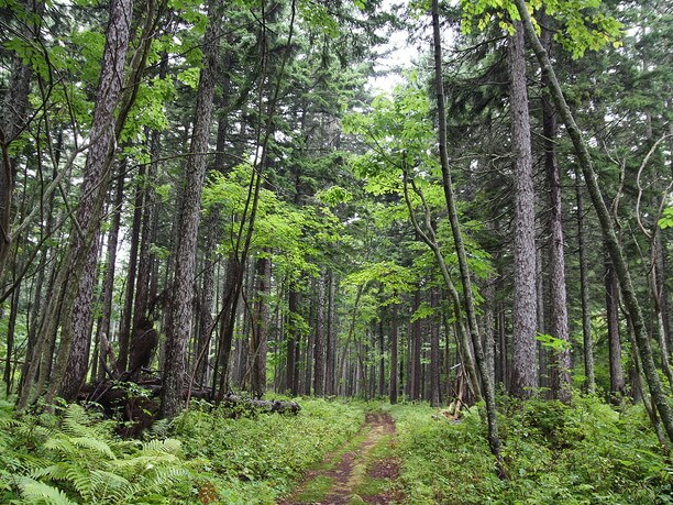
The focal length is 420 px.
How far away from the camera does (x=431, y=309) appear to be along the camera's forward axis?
14.2 meters

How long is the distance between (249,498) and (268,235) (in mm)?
8939

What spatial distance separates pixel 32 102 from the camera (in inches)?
417

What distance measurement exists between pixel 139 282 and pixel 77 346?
7.58m

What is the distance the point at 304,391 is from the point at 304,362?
9.47ft

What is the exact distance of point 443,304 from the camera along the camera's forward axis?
1350 centimetres

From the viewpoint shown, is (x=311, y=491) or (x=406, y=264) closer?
(x=311, y=491)

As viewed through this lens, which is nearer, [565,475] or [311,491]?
[565,475]

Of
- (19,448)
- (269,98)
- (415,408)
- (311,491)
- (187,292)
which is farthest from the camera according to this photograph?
(415,408)

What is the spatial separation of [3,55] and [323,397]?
67.9 ft

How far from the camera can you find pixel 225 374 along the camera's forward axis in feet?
30.7

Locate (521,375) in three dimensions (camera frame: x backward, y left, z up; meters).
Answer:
(-10.88, -4.80, -3.19)

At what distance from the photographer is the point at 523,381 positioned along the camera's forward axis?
1081 cm

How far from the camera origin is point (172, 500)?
14.0 feet

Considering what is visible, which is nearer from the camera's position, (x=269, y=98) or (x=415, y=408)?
(x=269, y=98)

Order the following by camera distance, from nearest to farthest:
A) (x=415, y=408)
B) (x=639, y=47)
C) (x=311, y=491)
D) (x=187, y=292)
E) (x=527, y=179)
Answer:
1. (x=311, y=491)
2. (x=187, y=292)
3. (x=527, y=179)
4. (x=639, y=47)
5. (x=415, y=408)

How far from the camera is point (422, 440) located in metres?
10.3

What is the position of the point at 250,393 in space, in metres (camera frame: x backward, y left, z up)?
(-16.23, 3.34, -5.44)

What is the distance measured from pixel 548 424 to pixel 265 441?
5.94 meters

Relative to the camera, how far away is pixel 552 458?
689cm

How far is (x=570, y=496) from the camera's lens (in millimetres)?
4664

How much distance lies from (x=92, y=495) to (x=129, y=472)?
0.80m

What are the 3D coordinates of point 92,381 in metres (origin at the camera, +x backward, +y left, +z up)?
(-10.15, 5.89, -3.11)
